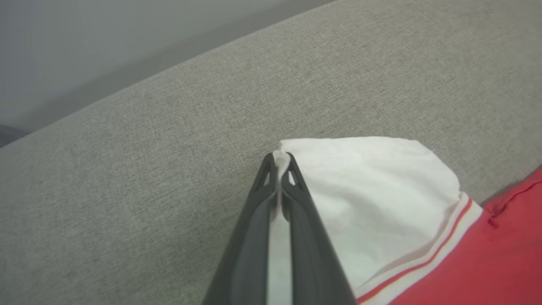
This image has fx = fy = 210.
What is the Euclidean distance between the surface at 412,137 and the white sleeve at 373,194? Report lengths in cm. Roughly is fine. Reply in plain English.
I get 6 cm.
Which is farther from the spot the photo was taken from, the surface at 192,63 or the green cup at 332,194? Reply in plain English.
No green cup in view, so I can't say.
